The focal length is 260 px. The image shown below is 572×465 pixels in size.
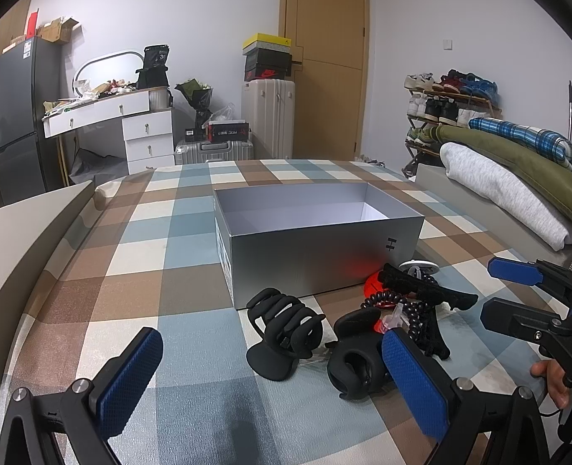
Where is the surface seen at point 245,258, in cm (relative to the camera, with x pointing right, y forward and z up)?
(-2.7, 16.9, -1.7)

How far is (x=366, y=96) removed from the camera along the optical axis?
2.246 meters

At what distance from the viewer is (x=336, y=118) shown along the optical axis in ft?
7.492

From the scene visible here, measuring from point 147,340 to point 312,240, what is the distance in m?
0.128

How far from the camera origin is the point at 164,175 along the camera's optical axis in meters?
0.507

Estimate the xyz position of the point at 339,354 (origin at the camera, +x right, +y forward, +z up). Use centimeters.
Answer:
(3.1, 13.2, -6.8)

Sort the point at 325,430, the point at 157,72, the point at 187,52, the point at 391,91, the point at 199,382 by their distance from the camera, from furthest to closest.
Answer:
the point at 391,91, the point at 187,52, the point at 157,72, the point at 199,382, the point at 325,430

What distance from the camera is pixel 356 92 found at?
2.212m

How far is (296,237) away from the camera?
0.578ft

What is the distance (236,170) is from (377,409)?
0.505 m

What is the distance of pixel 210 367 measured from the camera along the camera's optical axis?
0.142 meters

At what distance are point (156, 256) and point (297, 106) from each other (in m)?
2.213

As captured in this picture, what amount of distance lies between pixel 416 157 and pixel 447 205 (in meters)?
1.438

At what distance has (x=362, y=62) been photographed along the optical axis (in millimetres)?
2071

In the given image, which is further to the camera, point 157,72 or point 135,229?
point 157,72

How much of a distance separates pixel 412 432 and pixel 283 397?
0.085 meters

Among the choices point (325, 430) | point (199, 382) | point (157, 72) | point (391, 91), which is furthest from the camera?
point (391, 91)

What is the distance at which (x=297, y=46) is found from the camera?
184.4cm

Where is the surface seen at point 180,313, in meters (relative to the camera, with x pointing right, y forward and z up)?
(-0.082, 0.180, -0.061)

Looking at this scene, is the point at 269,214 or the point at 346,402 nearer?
the point at 346,402

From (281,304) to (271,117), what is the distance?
1701 millimetres

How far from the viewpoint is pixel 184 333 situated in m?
0.164

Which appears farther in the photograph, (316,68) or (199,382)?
(316,68)
